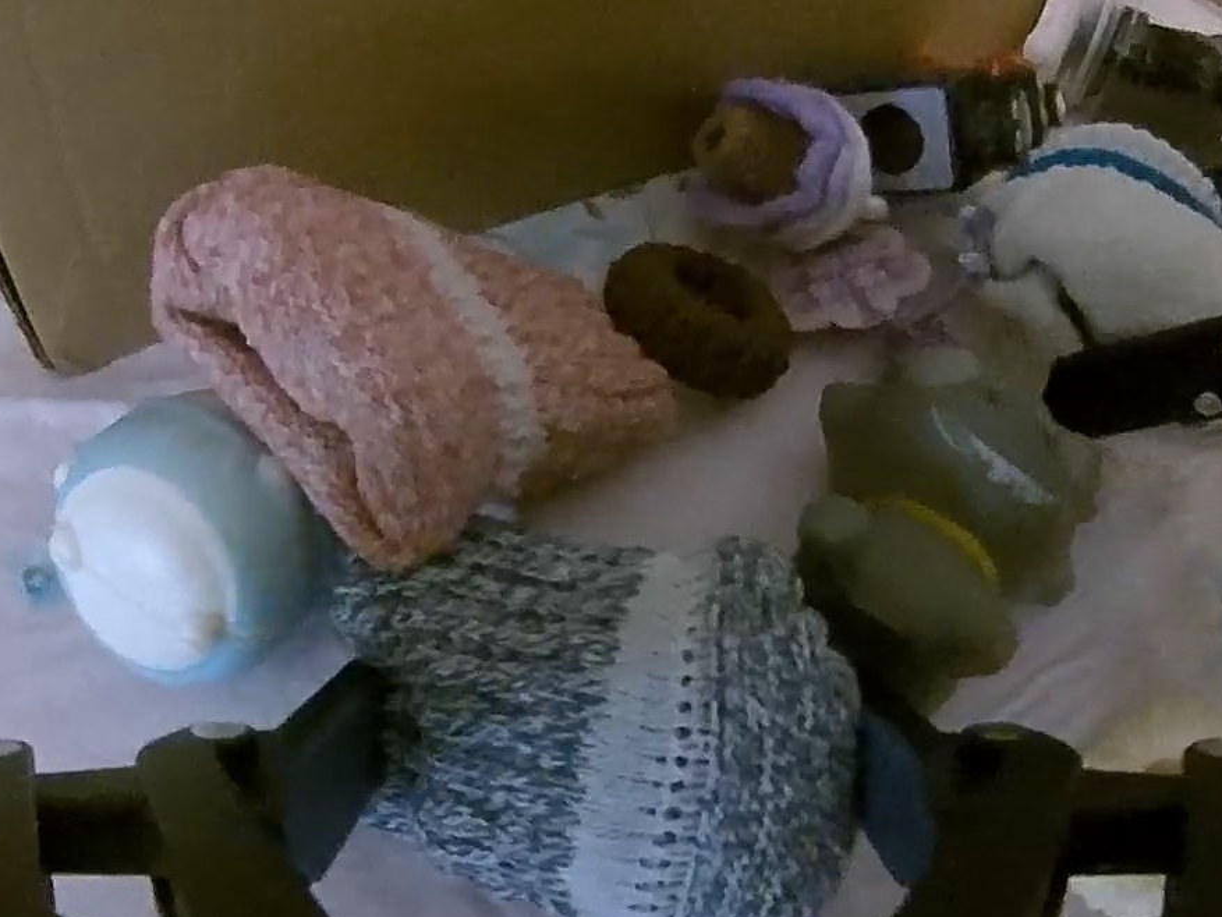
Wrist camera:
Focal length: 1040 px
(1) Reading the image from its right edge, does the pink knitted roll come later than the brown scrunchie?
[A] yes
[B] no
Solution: [A]
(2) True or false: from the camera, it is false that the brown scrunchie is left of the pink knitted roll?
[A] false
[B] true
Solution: [B]
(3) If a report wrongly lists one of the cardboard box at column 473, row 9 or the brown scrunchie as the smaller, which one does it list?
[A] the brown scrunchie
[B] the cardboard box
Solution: [B]
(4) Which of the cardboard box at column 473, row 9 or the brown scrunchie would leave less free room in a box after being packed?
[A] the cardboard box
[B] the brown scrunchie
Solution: [A]
